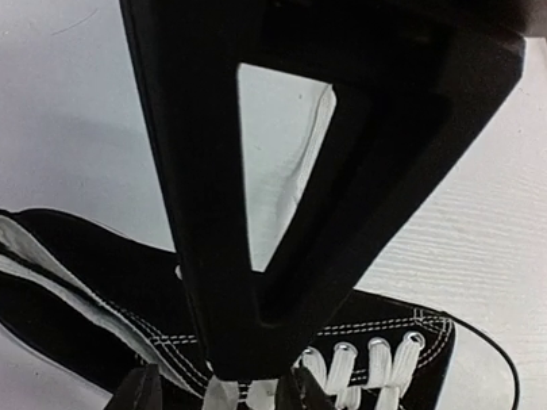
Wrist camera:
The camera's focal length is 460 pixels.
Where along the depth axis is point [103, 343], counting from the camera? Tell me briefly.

About 0.159 m.

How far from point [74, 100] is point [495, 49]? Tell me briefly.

Just about 0.224 m.

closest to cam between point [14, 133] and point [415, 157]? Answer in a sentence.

Point [415, 157] is nearer.

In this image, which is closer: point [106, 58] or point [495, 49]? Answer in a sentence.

Point [495, 49] is closer.

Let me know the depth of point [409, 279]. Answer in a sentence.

That's 0.238 m.

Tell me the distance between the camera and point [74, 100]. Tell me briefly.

About 0.231 m from the camera.

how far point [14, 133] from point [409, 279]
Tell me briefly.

Roughly 0.226 m.

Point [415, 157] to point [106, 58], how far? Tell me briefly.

Close to 0.222 m.

